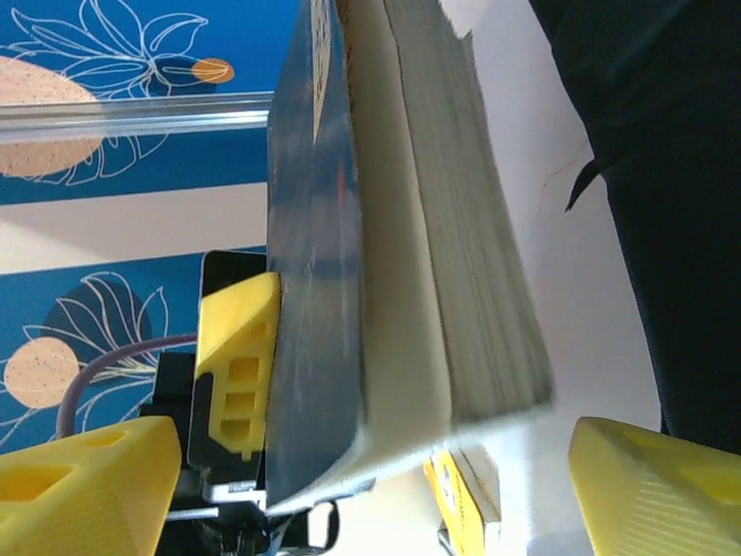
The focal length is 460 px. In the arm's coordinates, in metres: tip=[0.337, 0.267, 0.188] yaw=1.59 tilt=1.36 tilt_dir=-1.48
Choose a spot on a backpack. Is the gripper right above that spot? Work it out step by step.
Backpack: pixel (672, 175)
Where the gripper would land: right of the image
Gap right in the image ≈ -0.086 m
Gap up in the image ≈ 0.022 m
Image right, in the arm's axes = (cos(yaw), sin(yaw)) = (cos(1.59), sin(1.59)) = (-0.019, 1.000)
Image up, in the arm's axes = (-sin(yaw), cos(yaw)) = (-1.000, -0.019)
Move = gap right · image right + gap up · image up = -0.086 · (-0.019, 1.000) + 0.022 · (-1.000, -0.019) = (-0.020, -0.086) m
Goal = tip + move = (0.337, 0.267) + (-0.020, -0.086) = (0.317, 0.181) m
Distance to move = √((-0.020)² + (-0.086)²) = 0.088 m
Lined up (within 0.02 m)? 0.088 ≥ 0.02, so no
